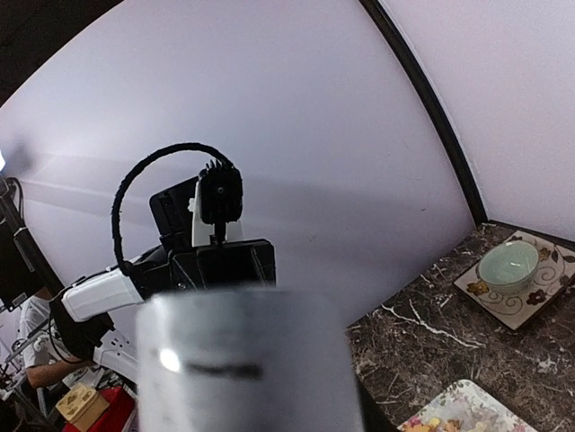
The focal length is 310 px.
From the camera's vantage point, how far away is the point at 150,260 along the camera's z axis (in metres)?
0.364

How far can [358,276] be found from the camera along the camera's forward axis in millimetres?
706

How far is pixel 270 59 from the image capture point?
0.609 m

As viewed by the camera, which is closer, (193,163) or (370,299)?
(193,163)

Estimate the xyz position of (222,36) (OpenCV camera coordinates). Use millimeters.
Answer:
(-124, -392, 586)

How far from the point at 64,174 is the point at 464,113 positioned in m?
0.924

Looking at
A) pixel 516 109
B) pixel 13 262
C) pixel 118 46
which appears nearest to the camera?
pixel 516 109

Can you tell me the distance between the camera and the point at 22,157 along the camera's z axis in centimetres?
56.2

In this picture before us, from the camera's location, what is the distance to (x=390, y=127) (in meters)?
0.666

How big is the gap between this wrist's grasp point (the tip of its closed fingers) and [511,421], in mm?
390

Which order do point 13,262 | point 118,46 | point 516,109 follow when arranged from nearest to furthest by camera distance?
1. point 516,109
2. point 118,46
3. point 13,262

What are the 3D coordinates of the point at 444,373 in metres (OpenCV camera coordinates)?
(0.263, 0.251, 0.399)

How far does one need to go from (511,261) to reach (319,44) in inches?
23.50

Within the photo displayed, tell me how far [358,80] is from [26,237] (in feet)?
2.870

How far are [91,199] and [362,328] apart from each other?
669 mm

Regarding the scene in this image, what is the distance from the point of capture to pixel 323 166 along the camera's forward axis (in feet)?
2.161

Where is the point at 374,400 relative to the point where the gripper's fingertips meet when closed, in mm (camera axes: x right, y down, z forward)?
(159, 255, 345)

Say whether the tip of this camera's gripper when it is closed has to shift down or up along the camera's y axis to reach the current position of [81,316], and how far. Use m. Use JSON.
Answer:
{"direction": "down", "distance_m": 0.104}

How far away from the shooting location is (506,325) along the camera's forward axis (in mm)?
376

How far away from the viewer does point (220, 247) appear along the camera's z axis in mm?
277

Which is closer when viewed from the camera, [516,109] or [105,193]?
[516,109]

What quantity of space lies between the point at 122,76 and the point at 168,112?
0.476ft

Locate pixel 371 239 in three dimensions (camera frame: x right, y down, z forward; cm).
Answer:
(21.5, 5.4, 69.7)

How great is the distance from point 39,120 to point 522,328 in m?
1.060

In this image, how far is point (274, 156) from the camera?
0.642 meters

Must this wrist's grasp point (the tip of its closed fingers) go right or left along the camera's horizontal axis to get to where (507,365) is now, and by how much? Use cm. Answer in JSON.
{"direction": "right", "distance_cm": 33.7}

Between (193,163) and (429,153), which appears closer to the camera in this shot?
(193,163)
